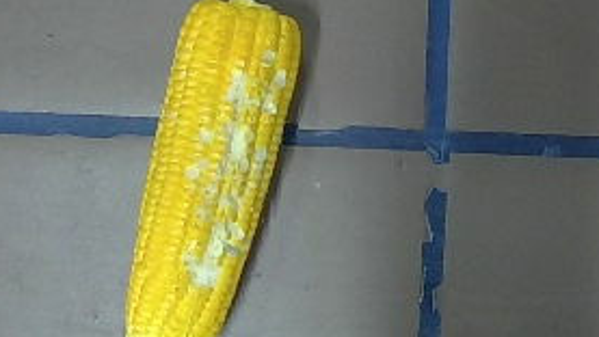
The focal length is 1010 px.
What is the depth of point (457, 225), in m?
0.463
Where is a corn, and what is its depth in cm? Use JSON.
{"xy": [232, 76], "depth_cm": 42.4}
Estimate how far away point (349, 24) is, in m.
0.452
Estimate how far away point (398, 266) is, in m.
0.465
